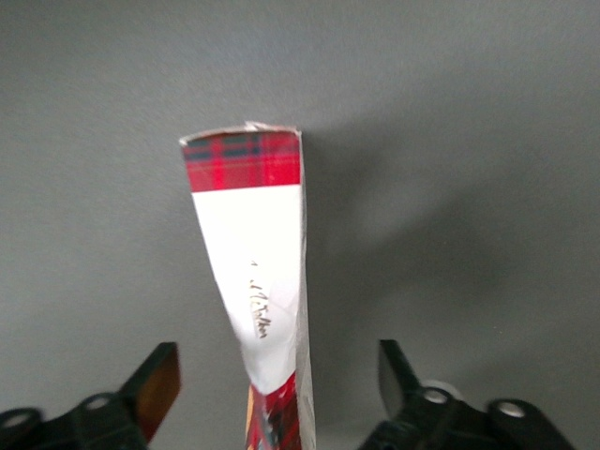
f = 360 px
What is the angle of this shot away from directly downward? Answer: 13 degrees.
